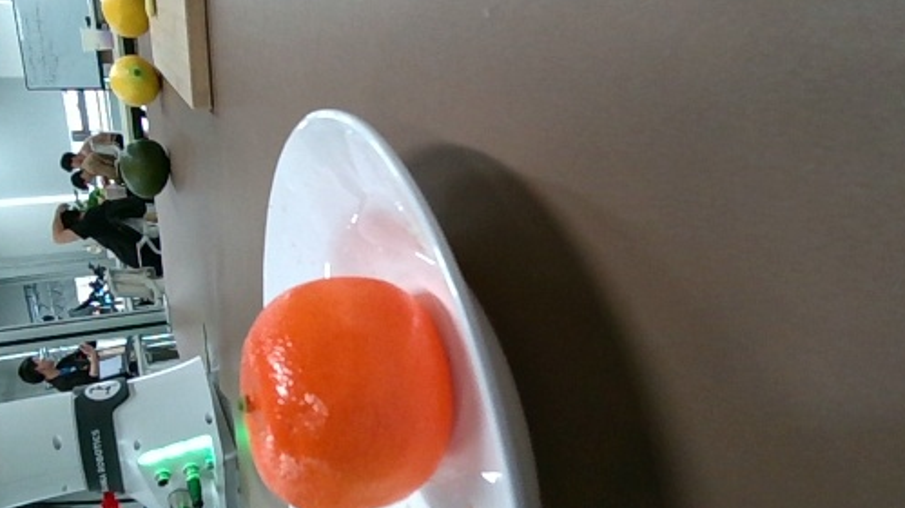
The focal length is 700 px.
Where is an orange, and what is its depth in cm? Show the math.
Pixel: (347, 383)
Opposite edges: (245, 409), (450, 382)
Size in pixels = sqrt((450 - 245)^2 + (409 - 382)^2) = 207 px
Actual size: about 6.0 cm
Depth = focal length * actual size / size in pixels = 700 * 6.0 / 207 = 20.3 cm
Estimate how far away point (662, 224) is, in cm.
13.0
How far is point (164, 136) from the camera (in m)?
1.000
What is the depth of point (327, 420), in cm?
18.7
